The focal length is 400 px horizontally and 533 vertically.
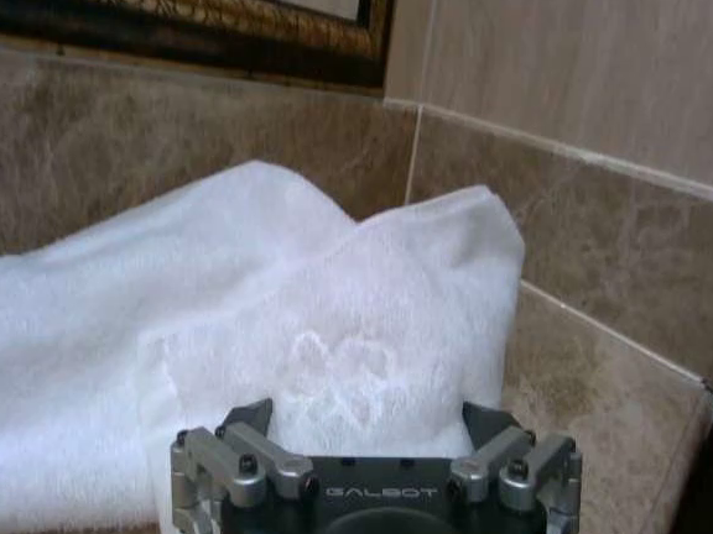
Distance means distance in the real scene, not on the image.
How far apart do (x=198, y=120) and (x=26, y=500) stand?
227mm

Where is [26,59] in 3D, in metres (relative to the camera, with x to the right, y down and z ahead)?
(-0.204, -0.096, 0.244)

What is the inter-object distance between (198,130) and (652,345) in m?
0.404

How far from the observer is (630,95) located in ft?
1.171

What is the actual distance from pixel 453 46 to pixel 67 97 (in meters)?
0.383

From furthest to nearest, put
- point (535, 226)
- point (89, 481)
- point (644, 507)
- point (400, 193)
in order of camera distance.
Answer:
point (400, 193) → point (535, 226) → point (644, 507) → point (89, 481)

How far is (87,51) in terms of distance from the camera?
0.265 meters

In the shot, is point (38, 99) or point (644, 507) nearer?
point (644, 507)

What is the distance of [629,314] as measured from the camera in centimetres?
35.5

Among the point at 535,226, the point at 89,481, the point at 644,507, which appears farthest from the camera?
the point at 535,226

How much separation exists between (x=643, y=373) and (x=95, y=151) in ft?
1.418

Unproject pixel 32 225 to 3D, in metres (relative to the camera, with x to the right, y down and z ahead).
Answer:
(-0.217, -0.021, 0.263)

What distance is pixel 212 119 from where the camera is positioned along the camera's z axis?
327mm

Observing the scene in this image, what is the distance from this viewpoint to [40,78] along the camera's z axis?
0.250 meters

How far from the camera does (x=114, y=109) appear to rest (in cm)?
28.0

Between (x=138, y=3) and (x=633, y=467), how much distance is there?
0.385 meters

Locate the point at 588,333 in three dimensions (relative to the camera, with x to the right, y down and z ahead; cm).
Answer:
(20.7, 4.4, 35.9)

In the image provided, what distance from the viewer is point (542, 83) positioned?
406 mm

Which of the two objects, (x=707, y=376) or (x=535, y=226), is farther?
(x=535, y=226)

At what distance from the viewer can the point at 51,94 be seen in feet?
0.837

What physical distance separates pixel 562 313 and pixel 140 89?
15.14 inches

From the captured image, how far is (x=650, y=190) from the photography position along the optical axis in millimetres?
341
